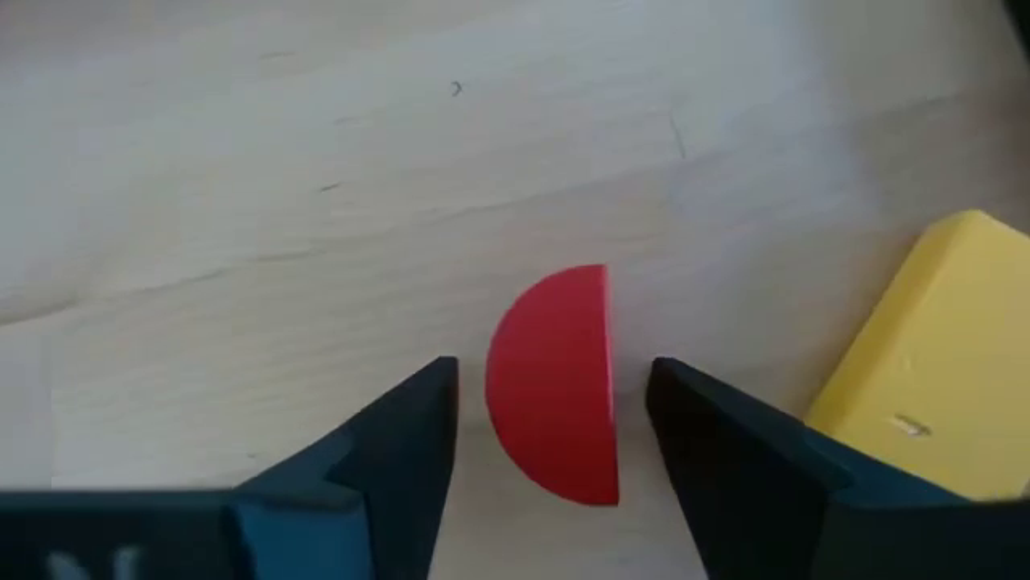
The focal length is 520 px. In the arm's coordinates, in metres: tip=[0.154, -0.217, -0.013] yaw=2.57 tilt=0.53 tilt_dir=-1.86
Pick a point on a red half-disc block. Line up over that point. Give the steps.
Red half-disc block: at (554, 387)
Where the gripper would land: (562, 373)
Error right in the image ≈ 0.001 m
Error up in the image ≈ -0.002 m
Image right, in the arm's axes = (cos(yaw), sin(yaw)) = (cos(2.57), sin(2.57)) = (-0.841, 0.541)
Image up, in the arm's axes = (-sin(yaw), cos(yaw)) = (-0.541, -0.841)
Move = error right * image right + error up * image up = 0.001 * (-0.841, 0.541) + (-0.002) * (-0.541, -0.841) = (0.000, 0.002) m
Target = tip + move = (0.154, -0.217) + (0.000, 0.002) = (0.154, -0.215) m
Length of the move = sqrt(0.000^2 + 0.002^2) = 0.002 m
Lined up to begin with (within 0.02 m)? 0.002 < 0.02, so yes
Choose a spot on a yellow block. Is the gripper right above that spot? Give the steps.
Yellow block: at (932, 355)
Where the gripper would land: (562, 373)
Error right in the image ≈ 0.064 m
Error up in the image ≈ 0.003 m
Image right, in the arm's axes = (cos(yaw), sin(yaw)) = (cos(2.57), sin(2.57)) = (-0.841, 0.541)
Image up, in the arm's axes = (-sin(yaw), cos(yaw)) = (-0.541, -0.841)
Move = error right * image right + error up * image up = 0.064 * (-0.841, 0.541) + 0.003 * (-0.541, -0.841) = (-0.055, 0.032) m
Target = tip + move = (0.154, -0.217) + (-0.055, 0.032) = (0.099, -0.185) m
Length of the move = sqrt((-0.055)^2 + 0.032^2) = 0.064 m
Lined up (within 0.02 m)? 0.064 >= 0.02, so no
